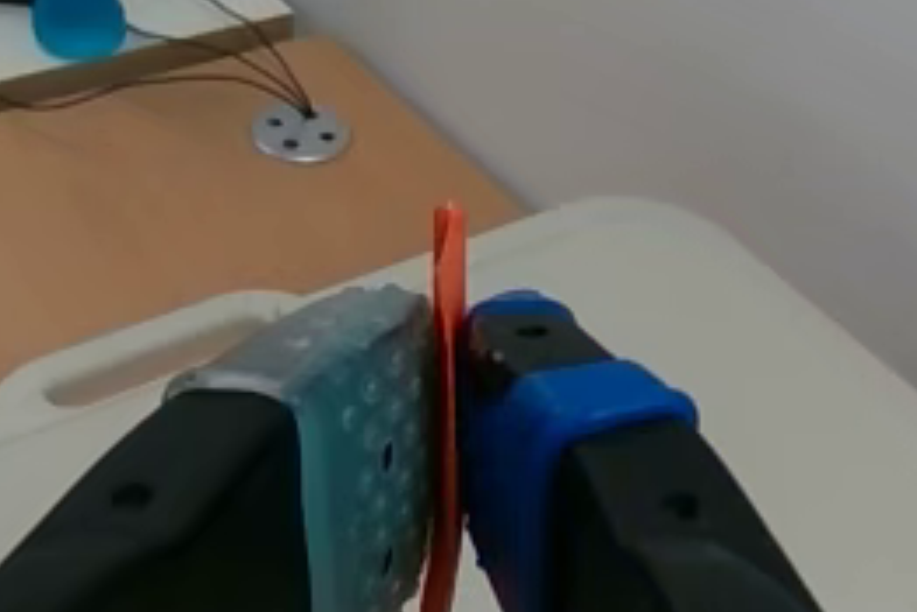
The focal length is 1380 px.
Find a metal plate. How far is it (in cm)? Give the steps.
Pixel: (292, 138)
Edges: (253, 126), (349, 143)
Apparent size = sqrt((349 - 253)**2 + (143 - 126)**2) = 97 px
Physical size ~ 7.4 cm
Distance = focal length * physical size / apparent size = 1380 * 7.4 / 97 = 105.3 cm
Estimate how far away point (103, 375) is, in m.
0.55
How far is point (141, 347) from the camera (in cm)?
56.3
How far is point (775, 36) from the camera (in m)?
0.80
